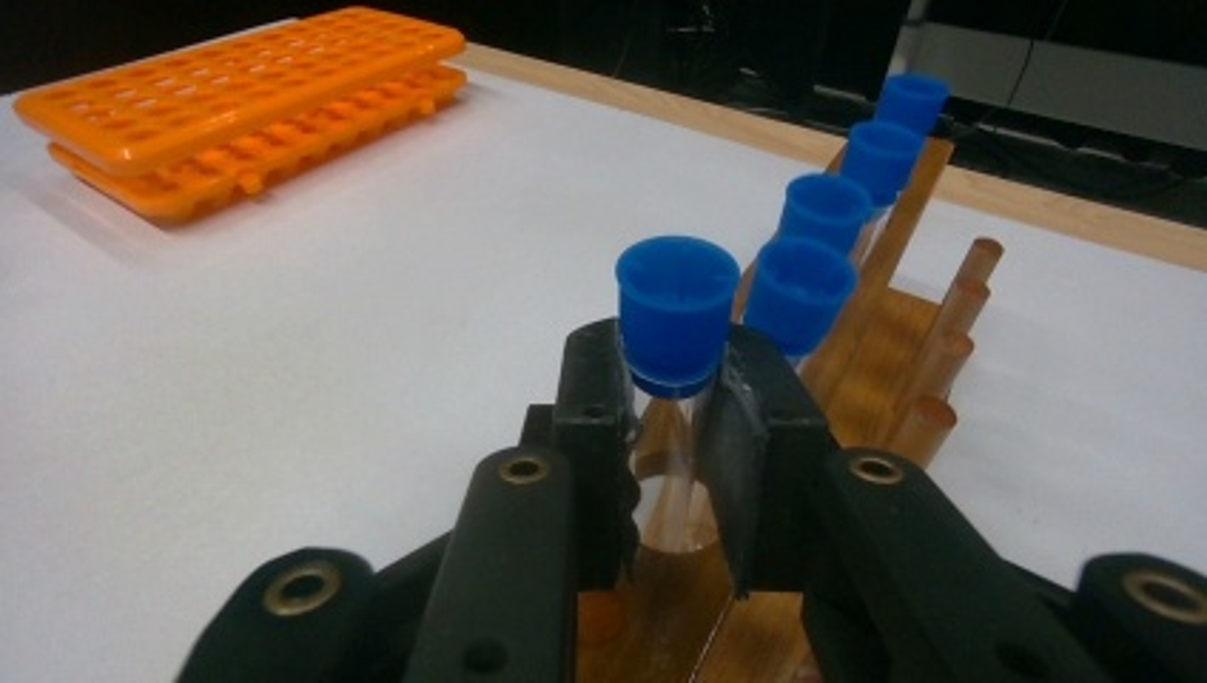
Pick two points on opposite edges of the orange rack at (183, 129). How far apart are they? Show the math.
True size ~ 24.1 cm
Edge pixels: (65, 166), (448, 66)
Size in the image = sqrt((448 - 65)**2 + (166 - 66)**2) = 396 px
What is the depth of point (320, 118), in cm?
39.2
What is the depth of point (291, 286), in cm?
30.1
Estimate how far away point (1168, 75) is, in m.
1.250
